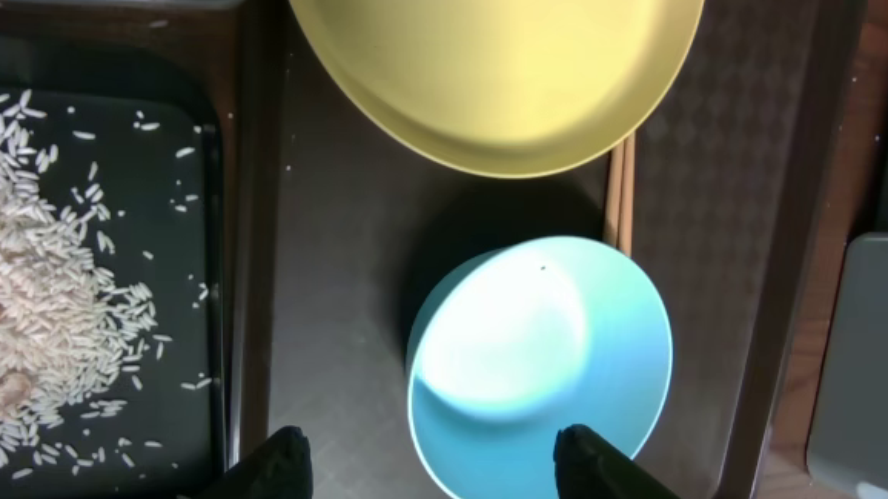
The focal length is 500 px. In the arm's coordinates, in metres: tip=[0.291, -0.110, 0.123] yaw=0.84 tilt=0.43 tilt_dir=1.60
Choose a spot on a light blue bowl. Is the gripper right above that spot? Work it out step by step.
Light blue bowl: at (540, 343)
Where the gripper would land: (333, 305)
Gap right in the picture ~ 0.101 m
Gap up in the picture ~ -0.025 m
Picture right, in the arm's axes = (cos(yaw), sin(yaw)) = (cos(0.84), sin(0.84)) = (0.667, 0.745)
Picture up, in the arm's axes = (-sin(yaw), cos(yaw)) = (-0.745, 0.667)
Move = gap right * picture right + gap up * picture up = 0.101 * (0.667, 0.745) + (-0.025) * (-0.745, 0.667) = (0.086, 0.059) m
Goal = tip + move = (0.291, -0.110) + (0.086, 0.059) = (0.377, -0.051) m
Length of the move = sqrt(0.086**2 + 0.059**2) = 0.104 m
Lined up (within 0.02 m)? 0.104 >= 0.02, so no
